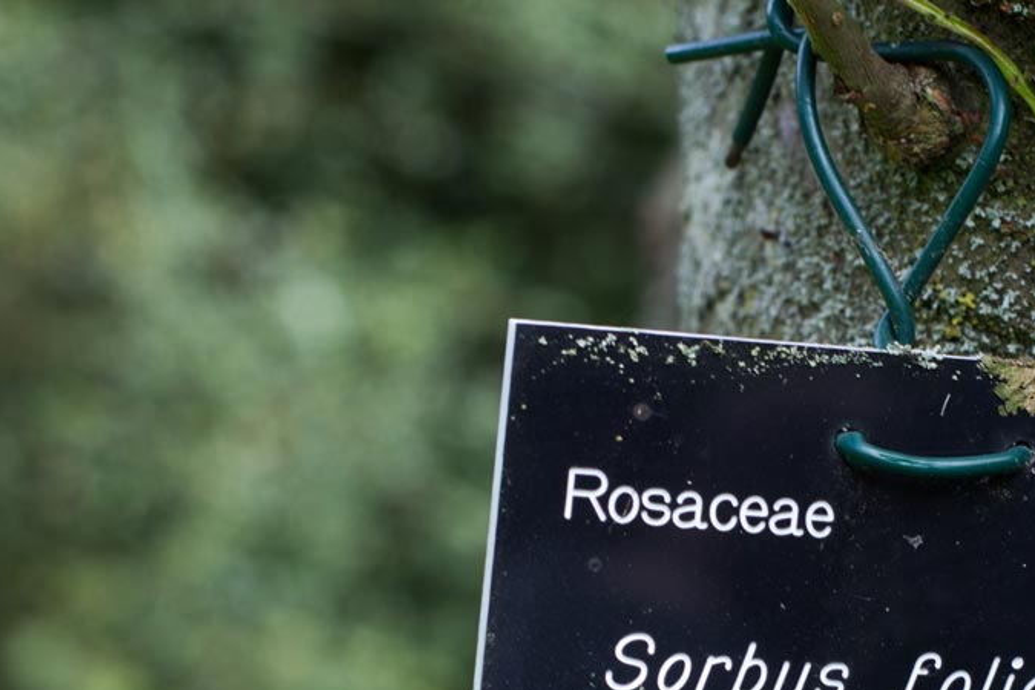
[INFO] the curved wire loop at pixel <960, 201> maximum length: 4cm
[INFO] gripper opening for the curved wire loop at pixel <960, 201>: 2cm
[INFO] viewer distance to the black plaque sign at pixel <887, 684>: 35cm
